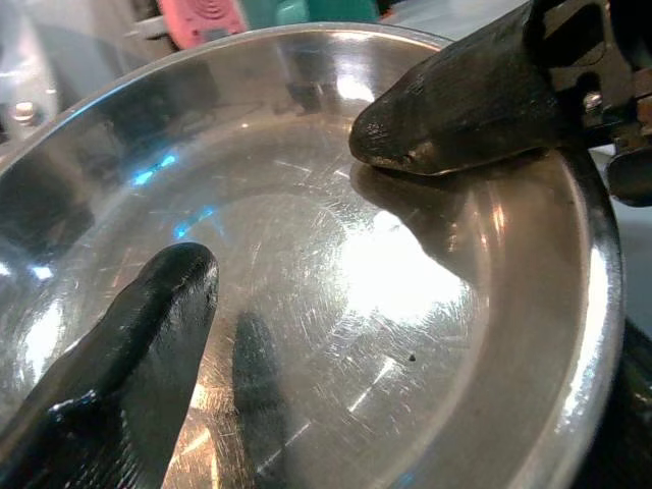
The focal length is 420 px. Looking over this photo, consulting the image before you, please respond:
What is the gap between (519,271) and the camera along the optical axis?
9.1cm

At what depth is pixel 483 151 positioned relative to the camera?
93mm

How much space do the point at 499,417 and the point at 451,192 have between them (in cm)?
6.2

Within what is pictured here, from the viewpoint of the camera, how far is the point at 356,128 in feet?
0.43

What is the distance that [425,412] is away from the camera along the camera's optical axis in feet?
0.29

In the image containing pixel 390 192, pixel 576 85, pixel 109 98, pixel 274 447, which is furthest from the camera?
pixel 109 98

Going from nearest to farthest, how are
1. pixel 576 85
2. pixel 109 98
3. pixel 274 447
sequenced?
pixel 576 85 < pixel 274 447 < pixel 109 98

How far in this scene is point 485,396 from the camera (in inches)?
3.29

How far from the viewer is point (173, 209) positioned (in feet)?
0.50

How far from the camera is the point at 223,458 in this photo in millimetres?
94

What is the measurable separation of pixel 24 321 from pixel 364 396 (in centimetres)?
10.9

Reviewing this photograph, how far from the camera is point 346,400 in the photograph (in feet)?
0.31

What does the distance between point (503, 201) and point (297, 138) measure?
81mm

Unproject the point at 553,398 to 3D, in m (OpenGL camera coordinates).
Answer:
(0.036, -0.025, -0.066)

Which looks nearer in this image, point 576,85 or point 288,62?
point 576,85

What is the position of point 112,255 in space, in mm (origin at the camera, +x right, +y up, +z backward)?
(-76, -4, -144)

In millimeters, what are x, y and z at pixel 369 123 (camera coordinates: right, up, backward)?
(12, 36, -124)

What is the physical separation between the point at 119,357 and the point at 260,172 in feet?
0.33

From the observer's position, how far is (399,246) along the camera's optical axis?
4.60 inches

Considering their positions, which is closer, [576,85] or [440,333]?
[576,85]

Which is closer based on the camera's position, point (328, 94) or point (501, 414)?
point (501, 414)

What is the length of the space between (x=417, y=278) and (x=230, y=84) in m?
0.10

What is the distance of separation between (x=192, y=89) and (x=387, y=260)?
0.10 metres
